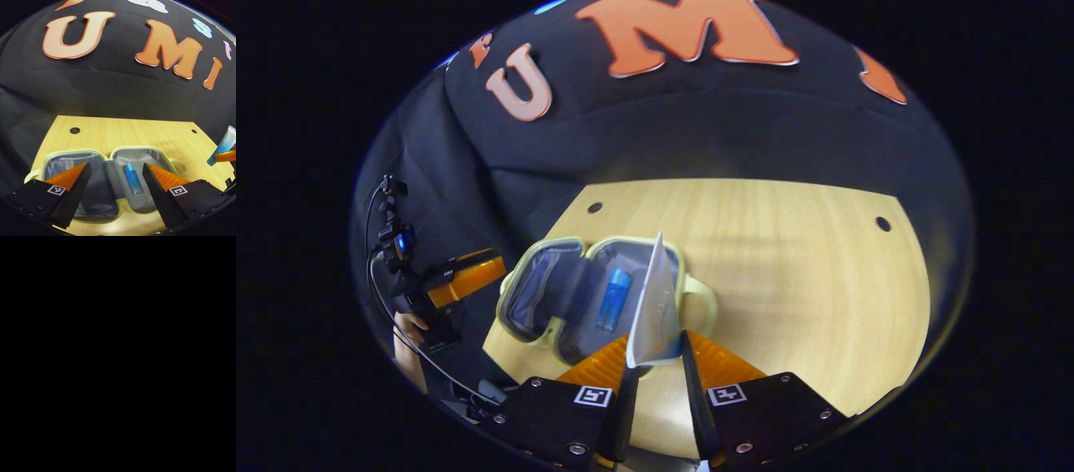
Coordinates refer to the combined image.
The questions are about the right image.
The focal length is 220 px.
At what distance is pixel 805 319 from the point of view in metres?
0.27

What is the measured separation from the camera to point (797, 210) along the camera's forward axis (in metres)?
0.42

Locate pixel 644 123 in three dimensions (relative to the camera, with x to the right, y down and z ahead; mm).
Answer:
(-28, -328, 437)

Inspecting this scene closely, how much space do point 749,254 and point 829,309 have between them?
21.0 cm

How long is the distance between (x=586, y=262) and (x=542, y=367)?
0.30m

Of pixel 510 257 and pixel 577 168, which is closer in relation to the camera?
pixel 577 168

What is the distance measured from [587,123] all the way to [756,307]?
63.1cm

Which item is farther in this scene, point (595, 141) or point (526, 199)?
point (526, 199)

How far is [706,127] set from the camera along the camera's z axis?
1.335ft

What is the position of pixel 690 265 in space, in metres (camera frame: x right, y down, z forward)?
(0.072, 0.054, 0.428)

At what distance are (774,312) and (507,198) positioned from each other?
1017 mm

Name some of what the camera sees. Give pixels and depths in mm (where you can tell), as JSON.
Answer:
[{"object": "worktop", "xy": [792, 275], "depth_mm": 334}, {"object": "white-and-blue tube", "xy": [655, 307]}]

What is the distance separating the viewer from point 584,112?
0.43 m

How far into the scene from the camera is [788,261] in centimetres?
35.8

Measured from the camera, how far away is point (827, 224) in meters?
0.37

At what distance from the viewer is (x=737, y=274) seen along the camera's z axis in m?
0.38

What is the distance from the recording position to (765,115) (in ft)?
1.05

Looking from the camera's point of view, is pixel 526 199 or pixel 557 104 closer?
pixel 557 104
